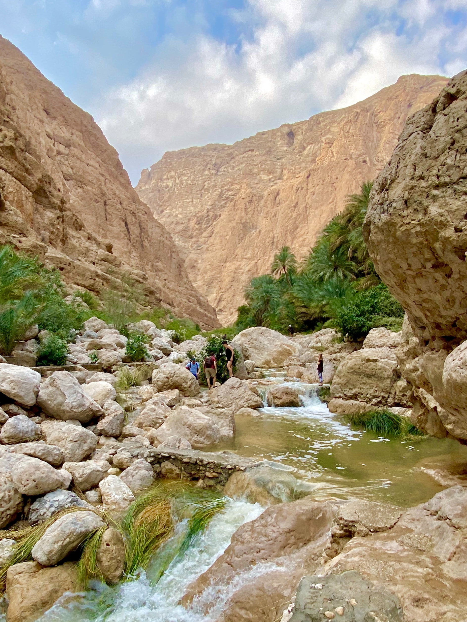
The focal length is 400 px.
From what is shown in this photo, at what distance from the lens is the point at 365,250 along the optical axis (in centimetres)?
2455

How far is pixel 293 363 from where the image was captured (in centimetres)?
1650

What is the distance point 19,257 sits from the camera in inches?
503

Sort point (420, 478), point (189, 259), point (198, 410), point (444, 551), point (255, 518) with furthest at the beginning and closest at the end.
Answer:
point (189, 259) → point (198, 410) → point (420, 478) → point (255, 518) → point (444, 551)

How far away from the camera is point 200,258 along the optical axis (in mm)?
70366

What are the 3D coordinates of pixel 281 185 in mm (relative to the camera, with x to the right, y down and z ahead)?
(7416, -20071, 72014)

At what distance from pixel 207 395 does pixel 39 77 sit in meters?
50.1

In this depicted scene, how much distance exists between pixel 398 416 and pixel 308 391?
320 centimetres

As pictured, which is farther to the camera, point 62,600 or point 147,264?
point 147,264

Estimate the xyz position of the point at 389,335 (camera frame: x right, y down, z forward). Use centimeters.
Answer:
(377, 70, 1029)

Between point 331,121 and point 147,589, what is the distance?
8345cm

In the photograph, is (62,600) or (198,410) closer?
(62,600)

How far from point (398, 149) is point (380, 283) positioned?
18145 mm

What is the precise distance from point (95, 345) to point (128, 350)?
3.13ft

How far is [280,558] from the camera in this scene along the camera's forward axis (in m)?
3.40

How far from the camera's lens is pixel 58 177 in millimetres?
34358

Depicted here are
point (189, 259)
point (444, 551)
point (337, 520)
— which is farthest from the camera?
point (189, 259)

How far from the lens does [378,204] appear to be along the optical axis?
3500 mm

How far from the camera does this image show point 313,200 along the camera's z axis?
67447 millimetres

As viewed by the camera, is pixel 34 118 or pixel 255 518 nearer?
pixel 255 518

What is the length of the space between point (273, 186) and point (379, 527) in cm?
7324

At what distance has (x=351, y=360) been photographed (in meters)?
9.83

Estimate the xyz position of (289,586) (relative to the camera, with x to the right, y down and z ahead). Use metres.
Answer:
(0.45, 2.23, 2.97)
